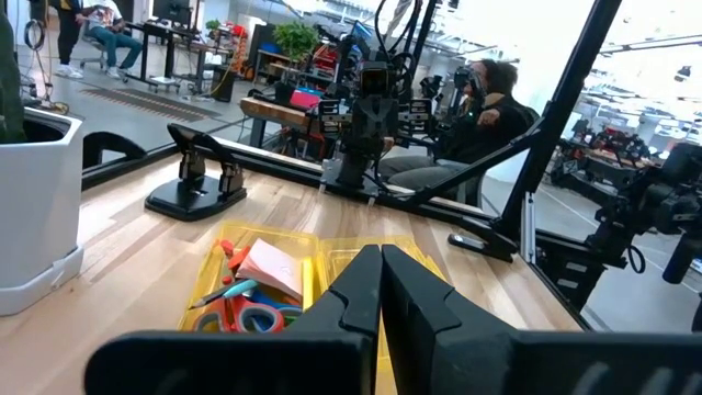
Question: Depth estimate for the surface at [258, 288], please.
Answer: 359 millimetres

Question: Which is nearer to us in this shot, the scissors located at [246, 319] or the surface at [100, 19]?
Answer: the scissors located at [246, 319]

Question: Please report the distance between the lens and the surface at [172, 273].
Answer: 377 millimetres

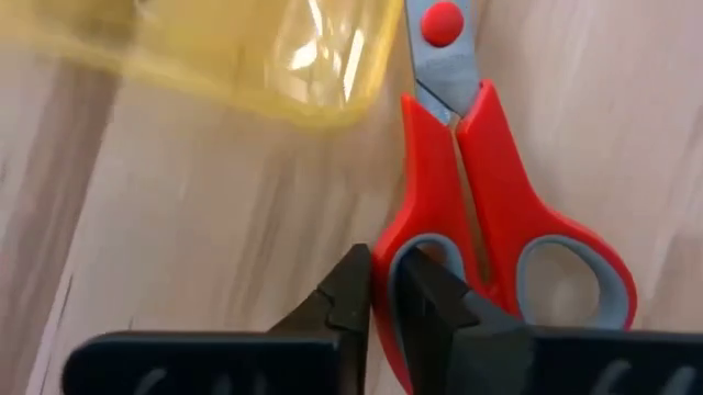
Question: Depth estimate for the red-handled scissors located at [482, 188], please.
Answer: 97 millimetres

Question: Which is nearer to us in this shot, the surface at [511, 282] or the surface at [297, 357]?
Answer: the surface at [297, 357]

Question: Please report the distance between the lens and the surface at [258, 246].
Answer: 107 millimetres

